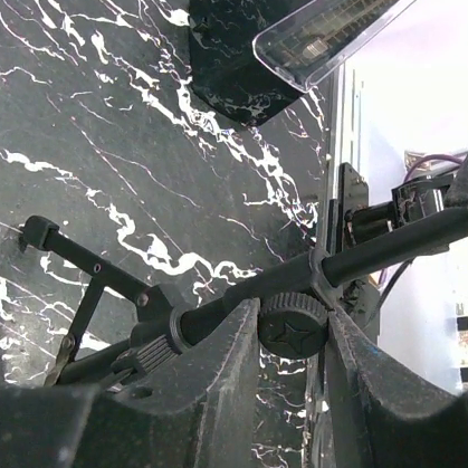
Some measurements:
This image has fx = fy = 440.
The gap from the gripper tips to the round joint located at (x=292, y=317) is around 23 millimeters.
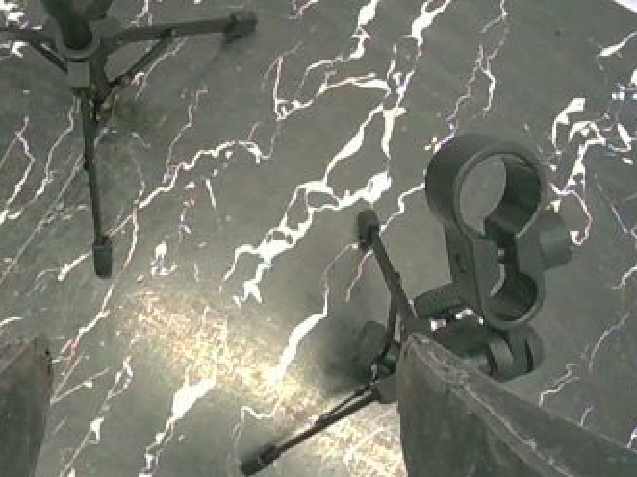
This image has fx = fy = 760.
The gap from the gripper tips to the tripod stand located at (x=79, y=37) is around 251 millimeters.
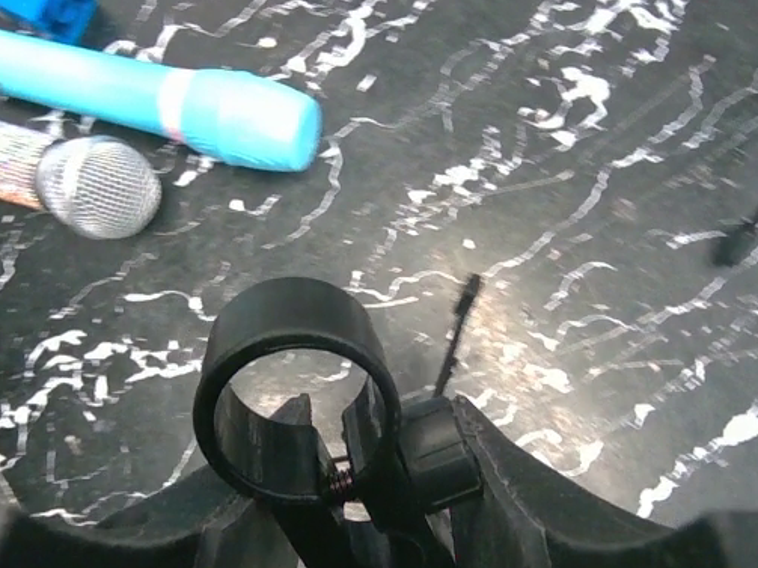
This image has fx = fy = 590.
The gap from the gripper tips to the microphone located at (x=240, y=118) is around 188 millimeters.
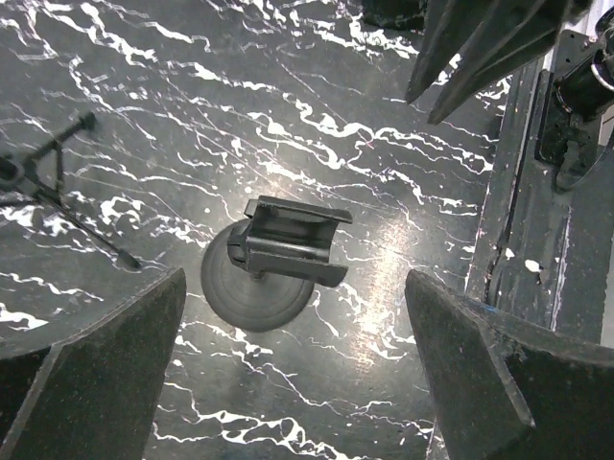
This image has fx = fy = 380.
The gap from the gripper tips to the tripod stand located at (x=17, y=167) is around 288 millimeters.
